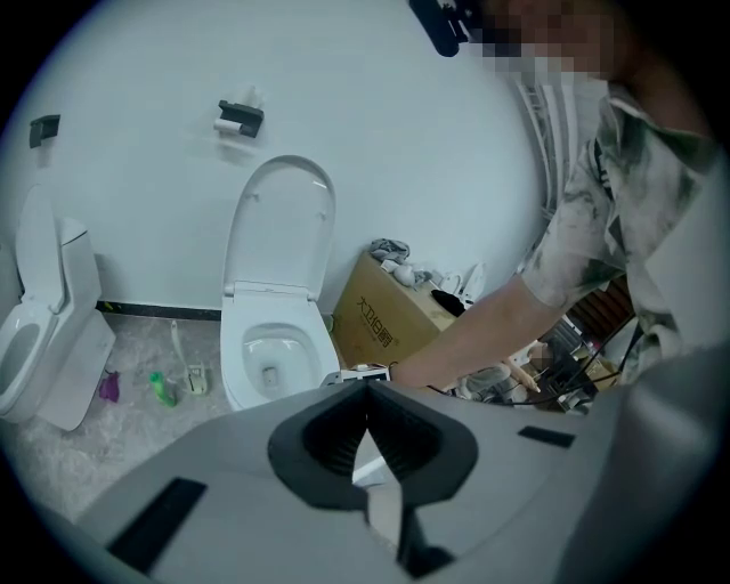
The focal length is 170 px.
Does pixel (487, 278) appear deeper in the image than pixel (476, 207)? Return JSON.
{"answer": true}
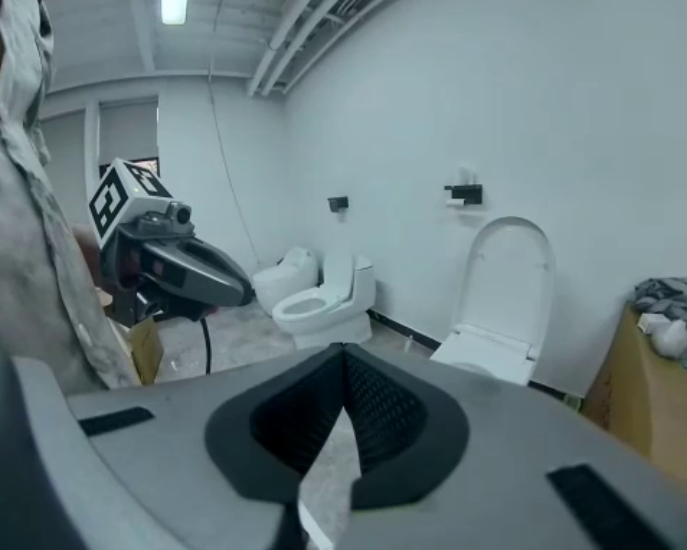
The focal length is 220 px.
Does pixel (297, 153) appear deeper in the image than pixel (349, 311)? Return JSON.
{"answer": true}
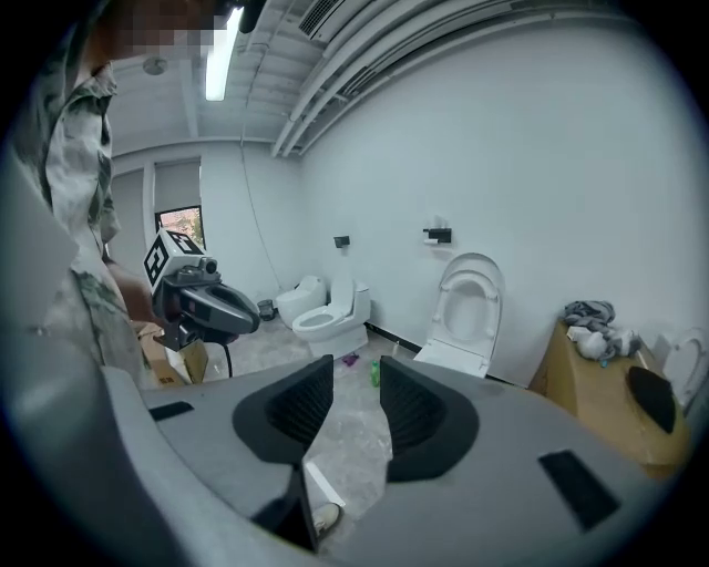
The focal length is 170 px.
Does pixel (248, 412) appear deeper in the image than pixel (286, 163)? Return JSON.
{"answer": false}
